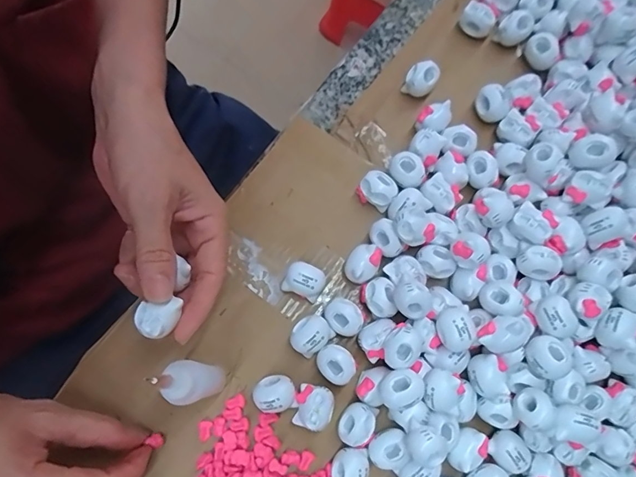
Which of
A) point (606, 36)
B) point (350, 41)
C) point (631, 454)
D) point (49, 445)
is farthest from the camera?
point (350, 41)

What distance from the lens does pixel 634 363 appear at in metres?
0.261

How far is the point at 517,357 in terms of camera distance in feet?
0.877

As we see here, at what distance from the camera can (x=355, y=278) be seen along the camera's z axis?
11.01 inches

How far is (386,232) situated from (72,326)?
296 mm

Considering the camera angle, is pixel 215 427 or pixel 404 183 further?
pixel 404 183

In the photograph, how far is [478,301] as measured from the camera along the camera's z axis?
278 mm

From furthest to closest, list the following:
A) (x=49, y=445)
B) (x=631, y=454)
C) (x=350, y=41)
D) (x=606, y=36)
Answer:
(x=350, y=41)
(x=606, y=36)
(x=631, y=454)
(x=49, y=445)

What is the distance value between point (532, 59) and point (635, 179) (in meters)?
0.115

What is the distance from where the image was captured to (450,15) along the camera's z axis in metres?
0.368

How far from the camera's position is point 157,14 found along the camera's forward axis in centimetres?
31.1

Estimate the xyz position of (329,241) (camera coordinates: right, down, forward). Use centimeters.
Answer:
(0.8, 0.4, 30.1)

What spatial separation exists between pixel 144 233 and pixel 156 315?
0.045 meters

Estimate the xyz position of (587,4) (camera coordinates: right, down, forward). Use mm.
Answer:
(187, -160, 327)

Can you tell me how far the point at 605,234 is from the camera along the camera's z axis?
0.278m

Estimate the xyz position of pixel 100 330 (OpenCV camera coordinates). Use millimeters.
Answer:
(-202, 86, 388)

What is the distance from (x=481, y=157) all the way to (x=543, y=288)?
97mm

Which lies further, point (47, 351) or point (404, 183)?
point (47, 351)

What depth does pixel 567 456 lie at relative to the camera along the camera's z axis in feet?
0.837

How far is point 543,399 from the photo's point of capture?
249 mm

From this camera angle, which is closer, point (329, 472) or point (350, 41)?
point (329, 472)

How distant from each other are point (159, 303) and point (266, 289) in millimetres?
78

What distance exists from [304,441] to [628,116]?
0.299 m
